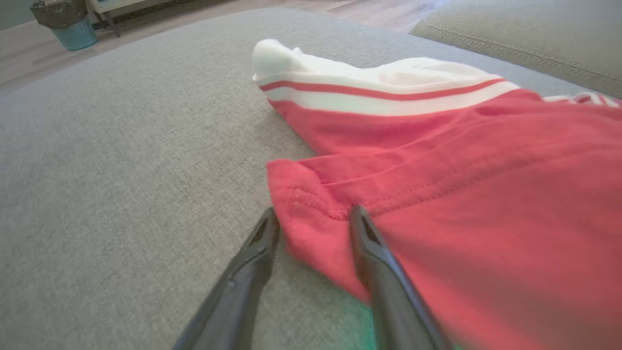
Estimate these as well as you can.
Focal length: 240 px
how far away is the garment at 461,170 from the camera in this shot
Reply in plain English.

The garment at 461,170 is at a depth of 3.4 in.

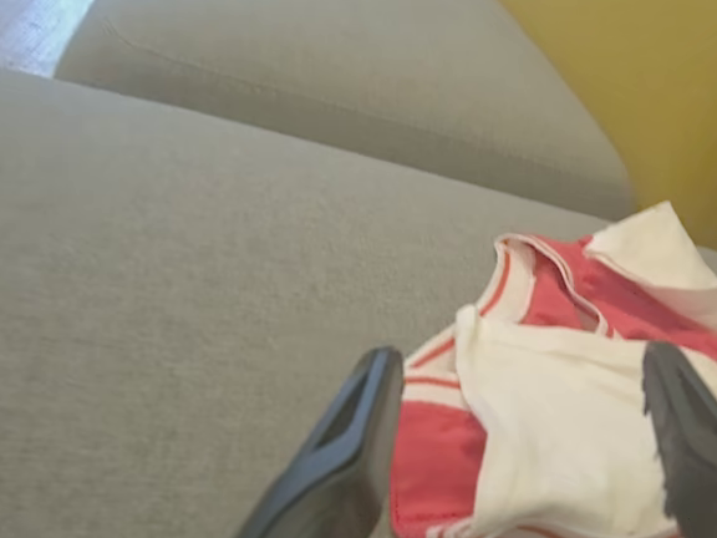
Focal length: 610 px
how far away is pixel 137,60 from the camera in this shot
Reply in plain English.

Pixel 137,60 is at a depth of 20.9 in.

